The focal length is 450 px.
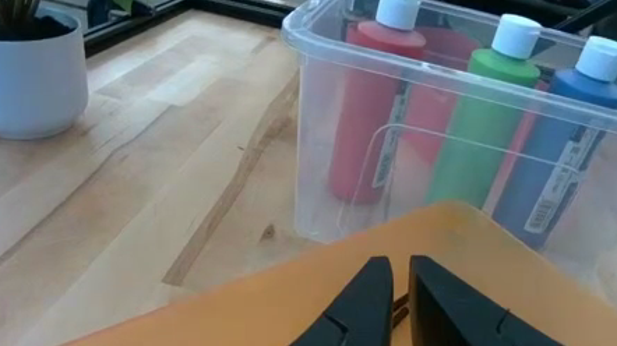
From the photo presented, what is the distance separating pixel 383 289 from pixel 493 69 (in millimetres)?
248

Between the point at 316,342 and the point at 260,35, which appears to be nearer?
the point at 316,342

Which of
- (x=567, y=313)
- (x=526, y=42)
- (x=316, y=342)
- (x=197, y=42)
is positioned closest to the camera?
(x=316, y=342)

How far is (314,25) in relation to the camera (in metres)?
0.279

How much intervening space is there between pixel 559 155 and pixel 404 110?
90 mm

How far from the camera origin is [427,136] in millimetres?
253

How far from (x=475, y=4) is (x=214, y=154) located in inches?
36.92

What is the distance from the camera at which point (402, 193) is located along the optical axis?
0.283m

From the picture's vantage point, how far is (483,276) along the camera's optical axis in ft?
0.719

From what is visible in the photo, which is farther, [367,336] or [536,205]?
[536,205]

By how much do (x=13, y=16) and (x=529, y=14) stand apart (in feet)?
3.530

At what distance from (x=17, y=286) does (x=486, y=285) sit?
0.852 ft

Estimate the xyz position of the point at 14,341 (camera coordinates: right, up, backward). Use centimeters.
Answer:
(-14.9, -8.6, -24.3)

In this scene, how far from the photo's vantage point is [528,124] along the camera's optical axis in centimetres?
23.2

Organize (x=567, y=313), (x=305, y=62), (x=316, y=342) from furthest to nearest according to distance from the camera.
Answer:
(x=305, y=62)
(x=567, y=313)
(x=316, y=342)

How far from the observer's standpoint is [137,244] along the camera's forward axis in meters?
0.310

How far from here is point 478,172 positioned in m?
0.258

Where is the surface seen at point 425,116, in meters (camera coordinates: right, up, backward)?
(0.065, 0.031, -0.245)

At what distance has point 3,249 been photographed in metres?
0.294

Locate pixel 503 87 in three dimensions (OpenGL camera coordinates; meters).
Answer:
(0.099, 0.044, -0.220)

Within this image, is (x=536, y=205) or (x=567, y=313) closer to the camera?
(x=567, y=313)

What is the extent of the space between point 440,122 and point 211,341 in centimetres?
15.9

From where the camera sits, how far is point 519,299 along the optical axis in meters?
0.209
